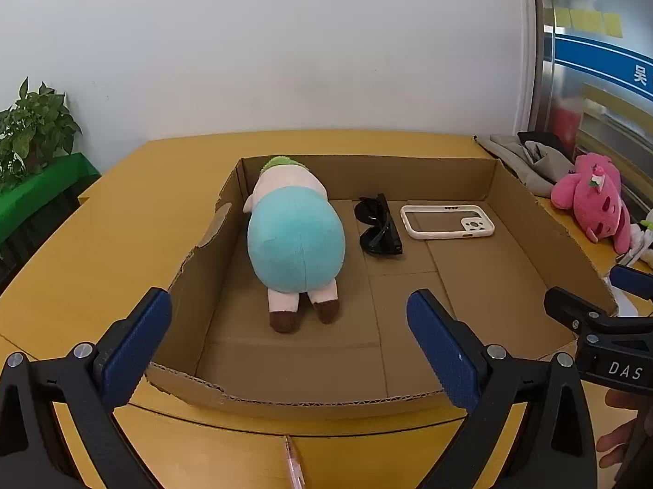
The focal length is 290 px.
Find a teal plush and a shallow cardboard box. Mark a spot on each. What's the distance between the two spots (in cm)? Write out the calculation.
Teal plush: pixel (294, 231), depth ≈ 23.3 cm
Shallow cardboard box: pixel (220, 356), depth ≈ 22.8 cm
Gap in the image plane ≈ 13.4 cm
Depth gap = 23.3 − 22.8 = 0.5 cm
Total distance = √(gap in the image plane² + depth gap²) = √(13.4² + 0.5²) = 13.4 cm
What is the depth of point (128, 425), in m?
0.163
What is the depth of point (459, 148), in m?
0.666
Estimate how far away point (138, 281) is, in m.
0.318
